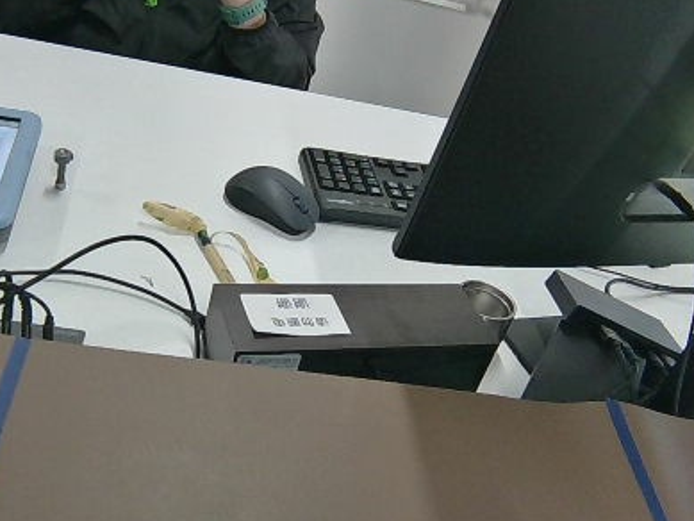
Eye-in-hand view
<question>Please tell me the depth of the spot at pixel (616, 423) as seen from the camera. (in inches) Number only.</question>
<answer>22.8</answer>
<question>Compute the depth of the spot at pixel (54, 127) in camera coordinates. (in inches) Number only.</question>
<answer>35.8</answer>
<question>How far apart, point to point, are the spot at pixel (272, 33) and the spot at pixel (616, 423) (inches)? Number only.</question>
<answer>34.6</answer>
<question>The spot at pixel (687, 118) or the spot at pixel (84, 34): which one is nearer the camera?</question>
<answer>spot at pixel (687, 118)</answer>
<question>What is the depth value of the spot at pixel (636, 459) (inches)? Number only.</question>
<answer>21.9</answer>
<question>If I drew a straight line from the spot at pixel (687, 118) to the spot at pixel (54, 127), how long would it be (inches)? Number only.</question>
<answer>25.5</answer>
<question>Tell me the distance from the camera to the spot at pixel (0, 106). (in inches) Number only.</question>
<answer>36.2</answer>
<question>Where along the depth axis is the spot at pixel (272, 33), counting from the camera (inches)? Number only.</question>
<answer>49.8</answer>
